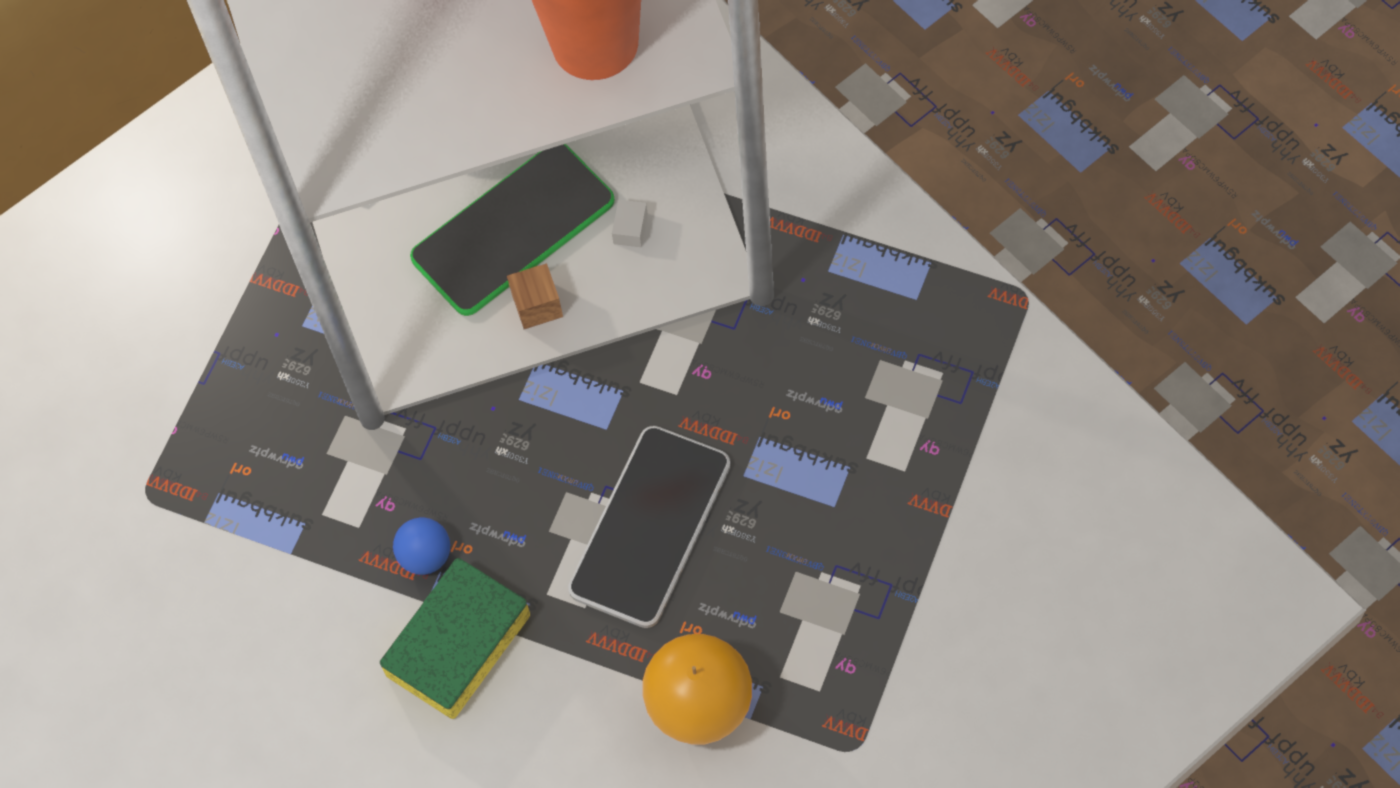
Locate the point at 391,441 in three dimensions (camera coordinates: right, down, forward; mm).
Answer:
(-223, 34, 1884)

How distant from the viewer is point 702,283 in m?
1.920

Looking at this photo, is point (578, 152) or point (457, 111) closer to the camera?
point (457, 111)

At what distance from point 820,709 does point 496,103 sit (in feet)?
1.546

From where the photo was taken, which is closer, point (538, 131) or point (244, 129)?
point (244, 129)

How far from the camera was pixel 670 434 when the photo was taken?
186.6 centimetres

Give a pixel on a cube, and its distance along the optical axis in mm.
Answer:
(535, 296), 1887 mm

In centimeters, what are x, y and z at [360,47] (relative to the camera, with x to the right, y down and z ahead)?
(-21.8, -22.3, 167.5)

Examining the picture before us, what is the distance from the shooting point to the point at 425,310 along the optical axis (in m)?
1.922

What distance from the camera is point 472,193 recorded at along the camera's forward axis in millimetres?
1961

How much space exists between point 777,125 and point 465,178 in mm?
240

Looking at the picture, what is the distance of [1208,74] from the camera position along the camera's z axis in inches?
107.45

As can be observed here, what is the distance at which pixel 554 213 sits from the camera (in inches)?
76.42

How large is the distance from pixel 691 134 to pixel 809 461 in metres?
0.282

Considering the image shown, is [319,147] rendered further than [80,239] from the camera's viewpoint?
No

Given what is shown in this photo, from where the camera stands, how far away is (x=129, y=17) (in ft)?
6.856

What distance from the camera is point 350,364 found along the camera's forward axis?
5.872 feet

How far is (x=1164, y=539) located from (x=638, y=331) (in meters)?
0.407
